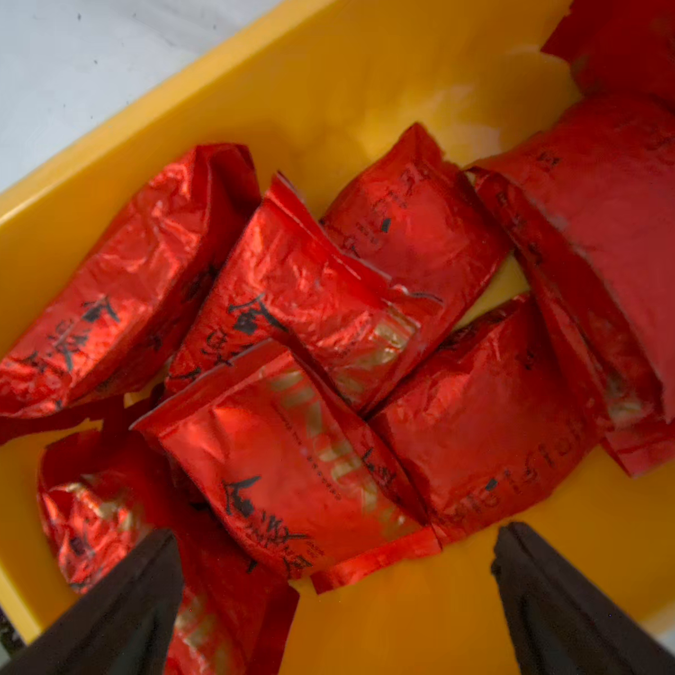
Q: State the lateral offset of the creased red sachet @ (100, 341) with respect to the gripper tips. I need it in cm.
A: Compared with the fingertips, the creased red sachet @ (100, 341) sits off to the side by 6cm left.
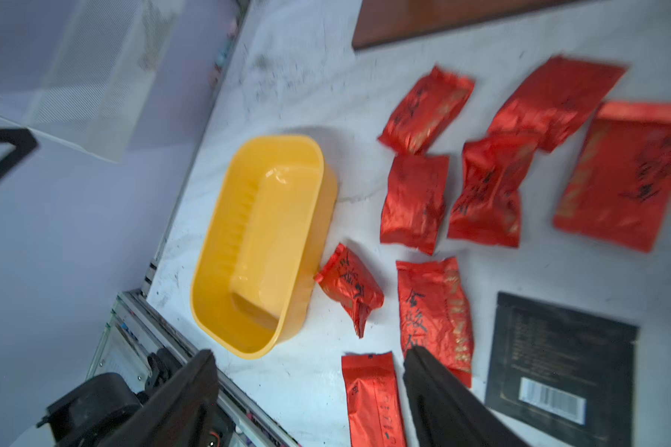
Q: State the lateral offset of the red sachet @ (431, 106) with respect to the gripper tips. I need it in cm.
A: Compared with the fingertips, the red sachet @ (431, 106) sits off to the side by 13cm right.
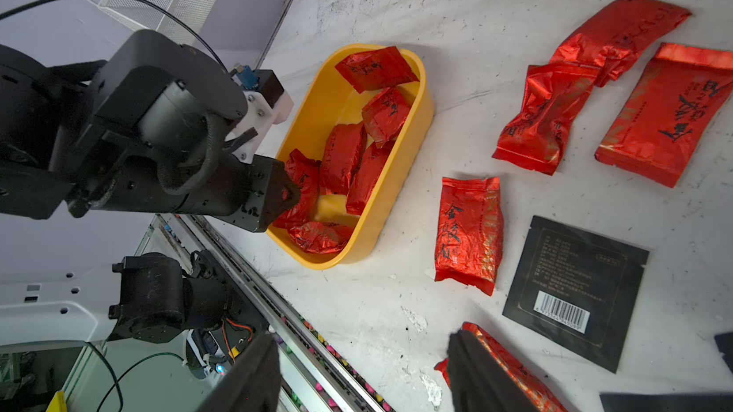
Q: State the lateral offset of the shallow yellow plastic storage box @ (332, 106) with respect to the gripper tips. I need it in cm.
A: Compared with the fingertips, the shallow yellow plastic storage box sits off to the side by 4cm left.
